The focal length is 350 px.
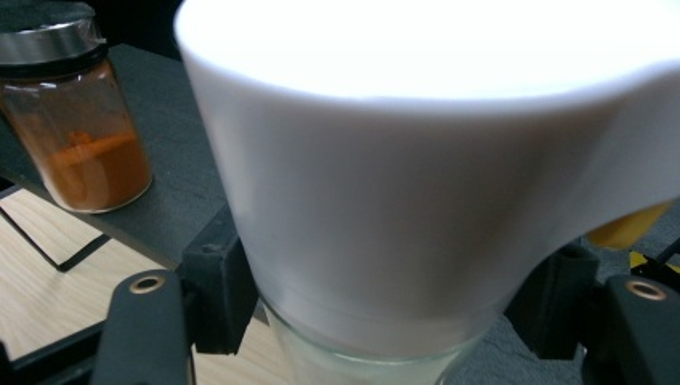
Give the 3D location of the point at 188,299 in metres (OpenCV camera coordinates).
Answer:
(-0.030, 0.021, 0.068)

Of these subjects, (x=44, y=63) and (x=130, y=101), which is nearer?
(x=44, y=63)

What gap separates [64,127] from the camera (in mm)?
183

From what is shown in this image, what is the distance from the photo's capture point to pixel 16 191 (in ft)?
1.647

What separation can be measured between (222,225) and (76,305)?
414mm

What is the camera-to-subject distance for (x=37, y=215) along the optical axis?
47.1cm

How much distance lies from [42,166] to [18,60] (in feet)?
0.185

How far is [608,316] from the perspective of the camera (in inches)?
2.50

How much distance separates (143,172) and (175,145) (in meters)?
0.049

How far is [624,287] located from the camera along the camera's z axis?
0.064 metres

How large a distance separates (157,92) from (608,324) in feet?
1.179

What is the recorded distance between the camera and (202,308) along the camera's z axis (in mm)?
73

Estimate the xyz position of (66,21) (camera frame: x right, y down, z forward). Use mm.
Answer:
(-138, -86, 175)

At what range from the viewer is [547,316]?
0.072m

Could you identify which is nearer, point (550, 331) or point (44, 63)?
point (550, 331)

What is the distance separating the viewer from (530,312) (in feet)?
0.250

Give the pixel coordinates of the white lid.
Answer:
(417,175)

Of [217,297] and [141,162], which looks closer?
[217,297]
